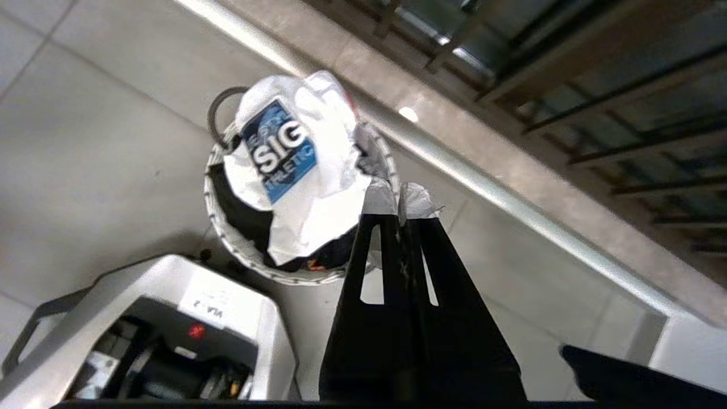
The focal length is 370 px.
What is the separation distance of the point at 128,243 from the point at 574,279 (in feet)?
4.117

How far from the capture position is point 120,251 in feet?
3.122

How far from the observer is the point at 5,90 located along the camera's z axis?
2.940 ft

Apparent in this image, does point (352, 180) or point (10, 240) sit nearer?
point (352, 180)

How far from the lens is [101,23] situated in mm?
910

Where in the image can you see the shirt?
(295, 165)

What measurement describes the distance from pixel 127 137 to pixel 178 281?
436 millimetres

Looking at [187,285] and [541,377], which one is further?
[541,377]

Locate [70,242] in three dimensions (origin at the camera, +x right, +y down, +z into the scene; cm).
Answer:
(-77.0, 9.8, 93.8)

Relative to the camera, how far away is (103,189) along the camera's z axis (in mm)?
938

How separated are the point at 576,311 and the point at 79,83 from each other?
58.95 inches

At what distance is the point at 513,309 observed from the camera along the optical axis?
3.455 ft

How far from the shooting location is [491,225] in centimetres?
103.5

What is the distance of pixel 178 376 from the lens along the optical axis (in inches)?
30.39

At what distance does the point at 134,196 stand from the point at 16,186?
0.285 metres

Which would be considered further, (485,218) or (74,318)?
(485,218)

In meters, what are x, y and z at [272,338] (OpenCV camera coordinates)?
(-0.208, 0.296, 0.804)

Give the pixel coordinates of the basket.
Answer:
[238, 243]

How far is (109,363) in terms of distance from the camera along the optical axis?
75.8cm
